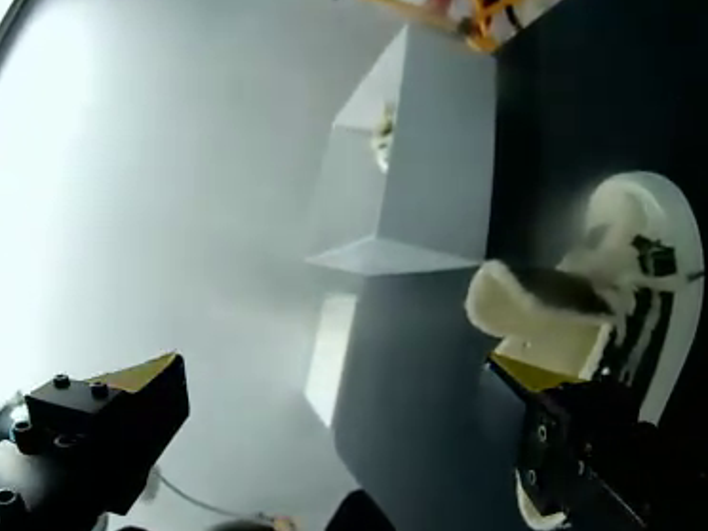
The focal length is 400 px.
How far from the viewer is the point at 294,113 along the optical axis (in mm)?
1662

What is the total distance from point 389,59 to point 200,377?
142.8 cm

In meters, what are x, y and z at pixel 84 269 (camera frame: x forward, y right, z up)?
(1.373, -1.085, -0.044)

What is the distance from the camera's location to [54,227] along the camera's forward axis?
1322 mm

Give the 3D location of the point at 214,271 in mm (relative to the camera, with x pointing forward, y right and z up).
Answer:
(1549, -558, -30)

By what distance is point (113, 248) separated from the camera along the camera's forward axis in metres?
1.414

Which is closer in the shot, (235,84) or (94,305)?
(94,305)

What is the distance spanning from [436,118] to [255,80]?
143.2 cm

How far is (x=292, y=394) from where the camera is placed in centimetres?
164.4

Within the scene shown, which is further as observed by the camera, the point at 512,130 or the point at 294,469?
the point at 294,469

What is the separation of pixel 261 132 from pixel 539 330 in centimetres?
158.8

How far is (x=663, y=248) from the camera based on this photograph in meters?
0.190

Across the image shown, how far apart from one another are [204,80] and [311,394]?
4.584ft

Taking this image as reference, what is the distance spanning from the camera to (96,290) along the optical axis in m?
1.389

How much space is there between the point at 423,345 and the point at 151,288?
1.285 m

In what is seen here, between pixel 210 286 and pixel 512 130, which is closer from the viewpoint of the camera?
pixel 512 130

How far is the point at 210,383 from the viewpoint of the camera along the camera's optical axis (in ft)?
5.046

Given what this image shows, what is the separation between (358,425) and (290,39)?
5.532 feet

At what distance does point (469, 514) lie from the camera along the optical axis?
36.0 cm

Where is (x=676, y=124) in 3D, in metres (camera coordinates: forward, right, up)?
(0.220, 0.249, 0.097)

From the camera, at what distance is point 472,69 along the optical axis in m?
0.469
